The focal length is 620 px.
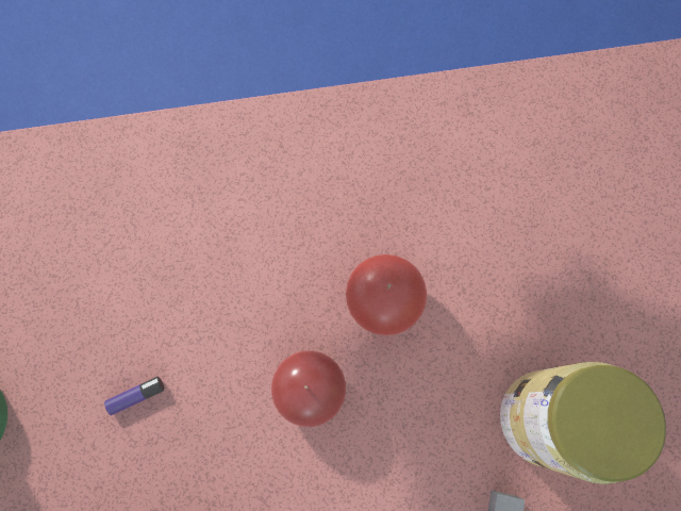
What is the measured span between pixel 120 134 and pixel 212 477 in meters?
0.339

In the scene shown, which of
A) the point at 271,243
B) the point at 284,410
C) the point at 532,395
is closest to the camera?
the point at 532,395

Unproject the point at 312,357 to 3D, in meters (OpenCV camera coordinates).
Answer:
(-0.023, 0.084, 0.513)

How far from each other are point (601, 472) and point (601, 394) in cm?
5.0

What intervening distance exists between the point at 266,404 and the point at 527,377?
22.7cm

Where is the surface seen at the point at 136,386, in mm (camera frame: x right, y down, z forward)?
(-179, 116, 544)

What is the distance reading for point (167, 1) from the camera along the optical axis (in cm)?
160.7

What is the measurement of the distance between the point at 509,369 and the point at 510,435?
62 millimetres

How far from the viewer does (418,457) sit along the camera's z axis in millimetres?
540

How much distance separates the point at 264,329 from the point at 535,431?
0.250m

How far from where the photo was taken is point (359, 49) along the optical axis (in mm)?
1569

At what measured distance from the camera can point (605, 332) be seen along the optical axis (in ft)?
1.849

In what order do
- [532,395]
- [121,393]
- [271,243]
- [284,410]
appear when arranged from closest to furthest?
[532,395]
[284,410]
[121,393]
[271,243]

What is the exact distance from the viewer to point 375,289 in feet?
1.674

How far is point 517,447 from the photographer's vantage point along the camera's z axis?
1.681ft

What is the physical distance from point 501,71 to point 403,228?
0.636ft

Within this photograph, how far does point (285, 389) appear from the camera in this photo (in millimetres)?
501

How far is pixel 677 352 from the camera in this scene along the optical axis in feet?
1.833

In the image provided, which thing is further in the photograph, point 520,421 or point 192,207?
point 192,207

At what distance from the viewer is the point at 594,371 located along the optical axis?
41.9 cm

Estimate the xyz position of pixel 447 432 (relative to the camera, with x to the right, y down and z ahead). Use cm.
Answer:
(9.4, 15.6, 54.4)
